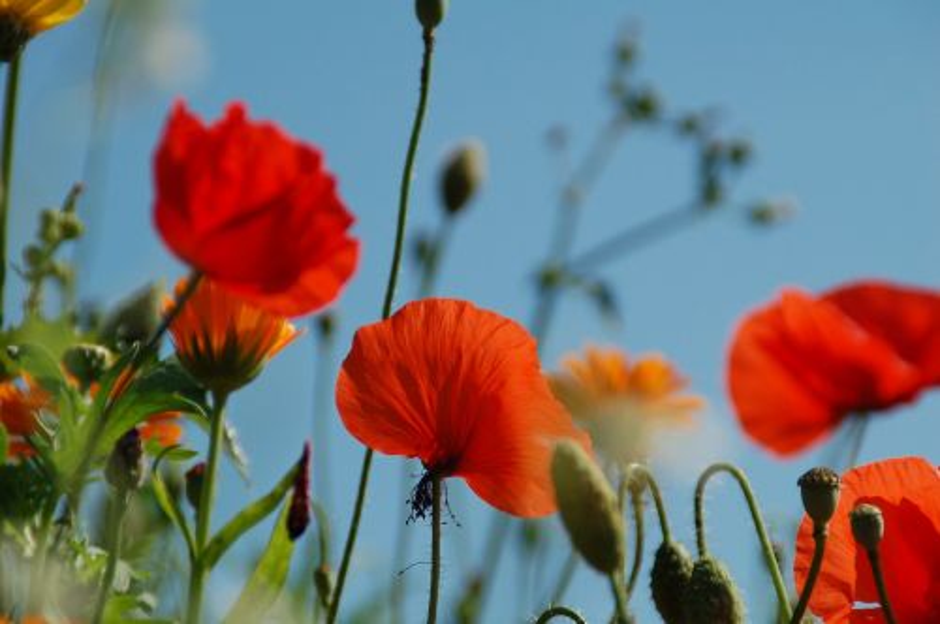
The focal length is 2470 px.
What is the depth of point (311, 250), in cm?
55.7
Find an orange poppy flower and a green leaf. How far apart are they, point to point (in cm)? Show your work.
Orange poppy flower: pixel (457, 401), depth ≈ 60.6 cm
Green leaf: pixel (172, 502), depth ≈ 61.7 cm
Gap across the image ≈ 7.6 cm
Depth gap = 61.7 - 60.6 = 1.1 cm
Total distance = sqrt(gap across the image^2 + depth gap^2) = sqrt(7.6^2 + 1.1^2) = 7.7 cm
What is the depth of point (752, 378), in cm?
62.9
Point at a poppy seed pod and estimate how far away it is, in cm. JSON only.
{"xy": [587, 508], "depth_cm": 51.7}
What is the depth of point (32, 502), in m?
0.614
